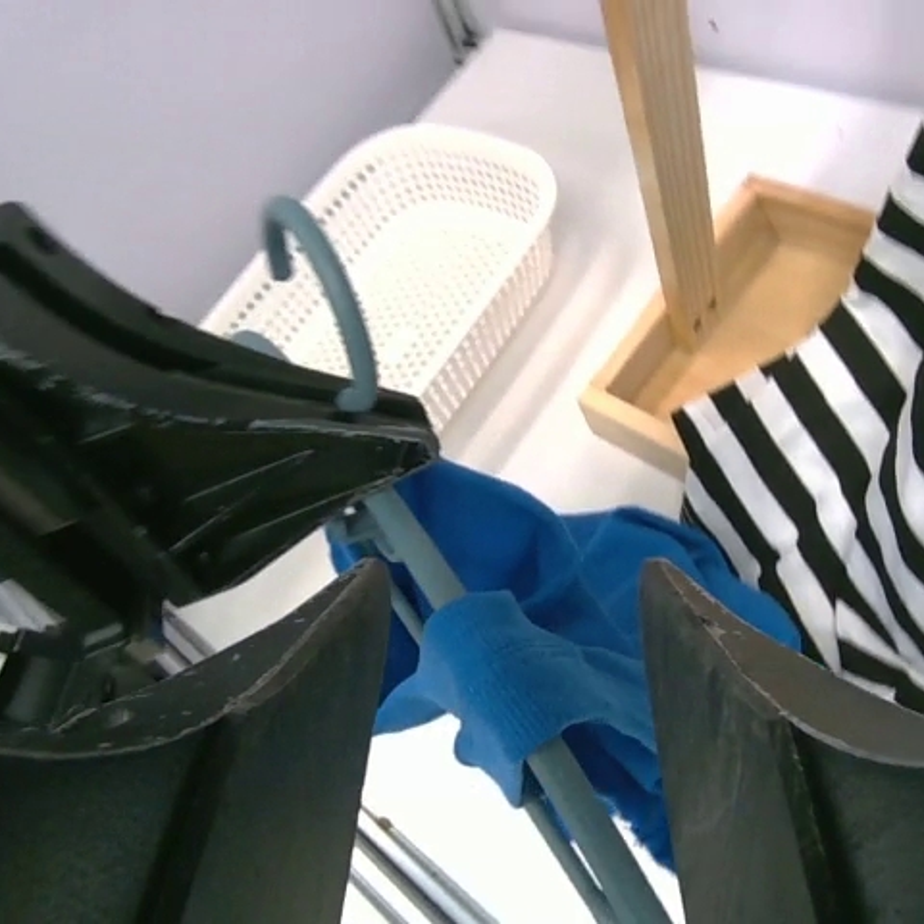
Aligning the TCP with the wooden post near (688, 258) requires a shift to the right.
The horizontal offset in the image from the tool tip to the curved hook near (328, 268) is 4 cm to the left.
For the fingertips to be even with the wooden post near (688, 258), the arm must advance 36 cm.
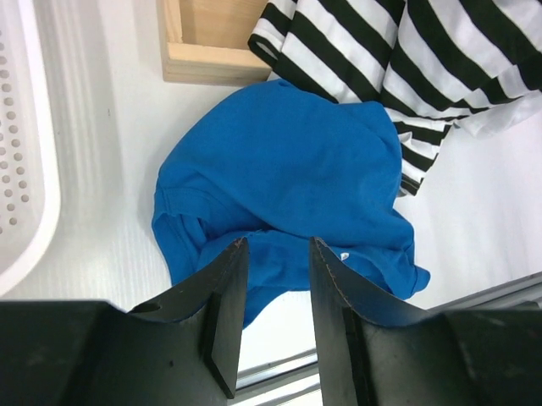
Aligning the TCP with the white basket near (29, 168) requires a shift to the left.
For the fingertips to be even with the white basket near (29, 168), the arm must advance 12 cm.
